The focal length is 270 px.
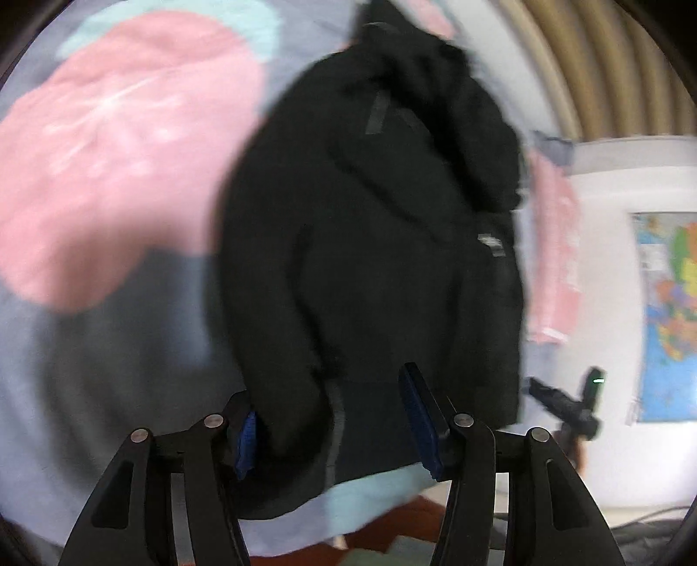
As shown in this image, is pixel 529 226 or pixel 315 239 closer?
pixel 315 239

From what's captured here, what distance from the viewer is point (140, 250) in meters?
0.104

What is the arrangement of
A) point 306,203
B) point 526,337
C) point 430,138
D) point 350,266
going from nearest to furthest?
1. point 306,203
2. point 350,266
3. point 430,138
4. point 526,337

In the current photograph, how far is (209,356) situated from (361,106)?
8.78 inches

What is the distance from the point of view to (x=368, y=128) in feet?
0.635

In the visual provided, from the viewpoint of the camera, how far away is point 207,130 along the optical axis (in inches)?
5.05

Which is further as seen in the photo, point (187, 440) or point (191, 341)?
point (191, 341)

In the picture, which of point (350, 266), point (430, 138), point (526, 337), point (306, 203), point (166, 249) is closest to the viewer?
point (166, 249)

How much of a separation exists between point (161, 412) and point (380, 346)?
0.153 m

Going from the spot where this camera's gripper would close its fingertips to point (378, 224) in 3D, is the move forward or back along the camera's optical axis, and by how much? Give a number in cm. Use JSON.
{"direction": "forward", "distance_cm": 6.5}

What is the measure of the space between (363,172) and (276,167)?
0.074m

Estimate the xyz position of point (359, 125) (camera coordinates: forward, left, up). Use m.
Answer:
(0.187, -0.013, 0.140)

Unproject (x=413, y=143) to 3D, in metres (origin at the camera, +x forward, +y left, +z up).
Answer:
(0.228, -0.069, 0.151)

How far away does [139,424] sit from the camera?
9.3cm

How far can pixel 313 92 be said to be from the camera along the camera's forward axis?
0.528 ft

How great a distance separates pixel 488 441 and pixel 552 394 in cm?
43.3

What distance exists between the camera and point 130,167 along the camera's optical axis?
3.97 inches

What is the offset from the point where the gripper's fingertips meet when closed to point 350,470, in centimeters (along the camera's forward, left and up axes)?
(4.2, -0.6, -9.7)

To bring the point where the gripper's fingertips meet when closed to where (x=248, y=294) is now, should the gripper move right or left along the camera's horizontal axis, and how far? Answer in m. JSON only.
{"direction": "left", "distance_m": 0.043}

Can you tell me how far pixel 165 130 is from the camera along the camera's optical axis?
0.112 m

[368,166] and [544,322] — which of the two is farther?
[544,322]

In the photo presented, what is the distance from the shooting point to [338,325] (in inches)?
6.86

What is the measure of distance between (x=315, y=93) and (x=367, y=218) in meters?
0.109

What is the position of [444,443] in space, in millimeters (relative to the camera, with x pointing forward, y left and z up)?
(68, -30, -44)

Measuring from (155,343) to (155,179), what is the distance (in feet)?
0.291

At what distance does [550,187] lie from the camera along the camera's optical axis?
671 mm

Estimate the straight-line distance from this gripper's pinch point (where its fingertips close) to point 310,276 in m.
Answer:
0.061
